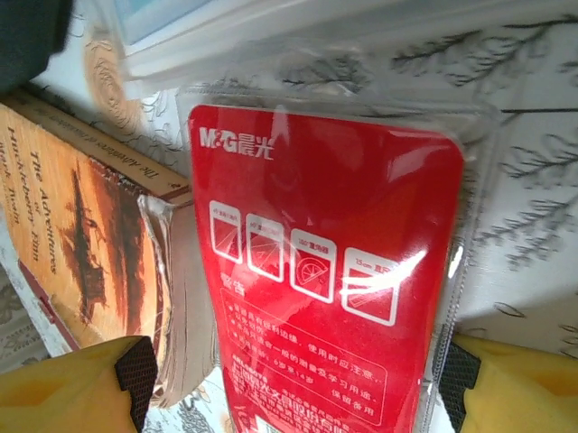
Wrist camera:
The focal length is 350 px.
Find the distance between the packet at <325, 271> and the camera. Measure in meters. Answer in JSON.
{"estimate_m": 0.088}

Depth ordering question: the surface at <37, 382> in front of the surface at <289, 312> relative to the camera? Answer in JSON.
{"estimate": true}

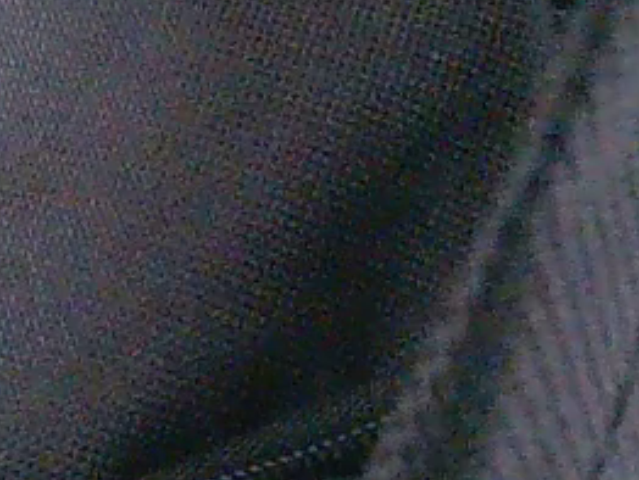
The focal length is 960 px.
Find the distance between the backpack at <28, 67> and the camera. Measure in meters. Answer in JSON.
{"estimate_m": 0.129}

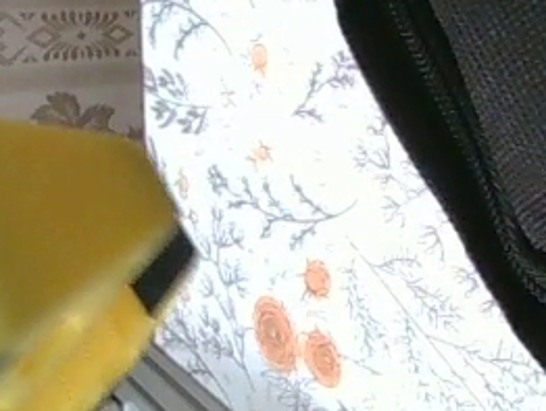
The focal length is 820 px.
Find the distance between the surface at <199, 245> and the camera. Measure in meters. Answer in JSON.
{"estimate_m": 0.477}

